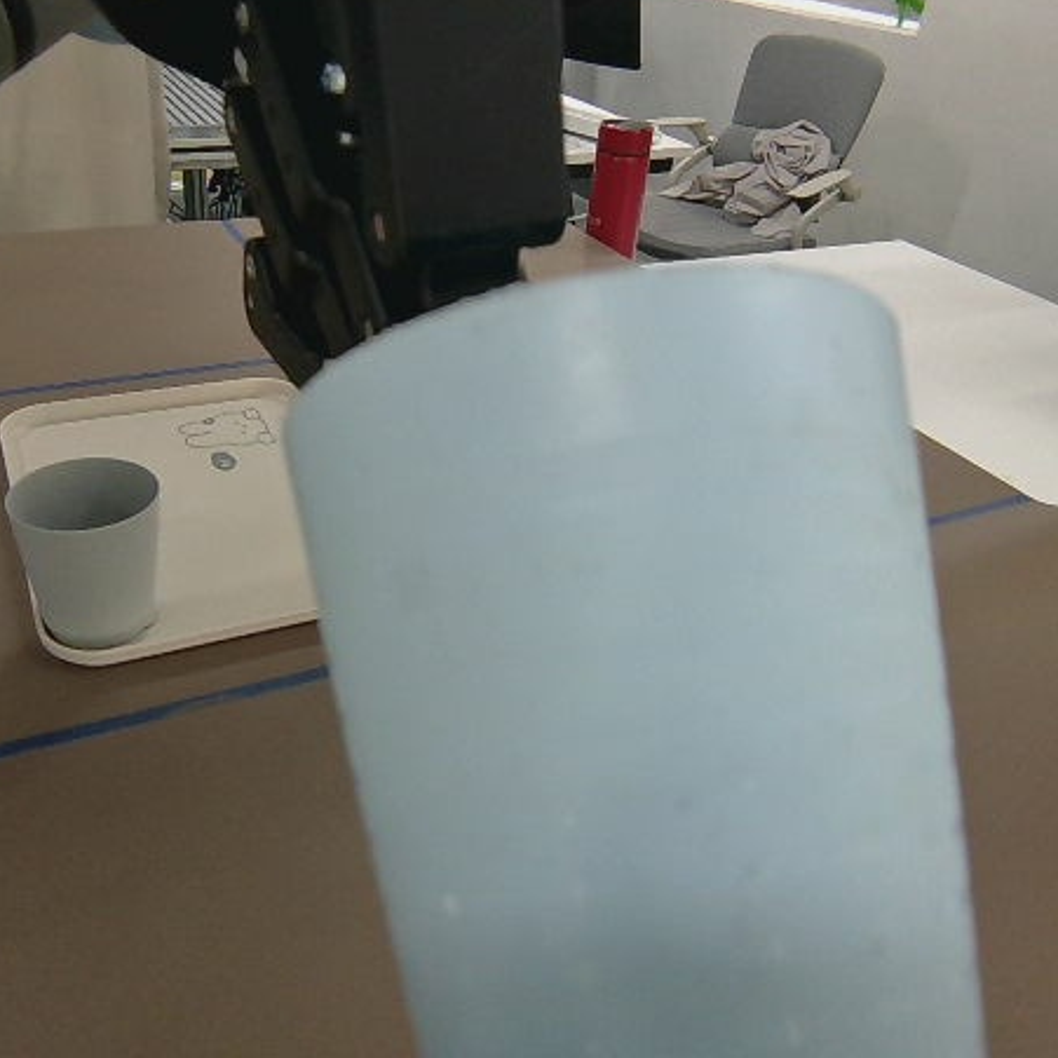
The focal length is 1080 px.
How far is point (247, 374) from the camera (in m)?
0.904
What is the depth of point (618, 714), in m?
0.120
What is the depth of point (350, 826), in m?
0.497
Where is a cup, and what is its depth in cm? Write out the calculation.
Location: (95, 599)
Endpoints: (82, 458), (82, 648)
Size in the image = 648 - 458 = 190 px
True size ~ 10.3 cm
Depth = focal length * true size / size in the image = 1080 * 10.3 / 190 = 58.5 cm
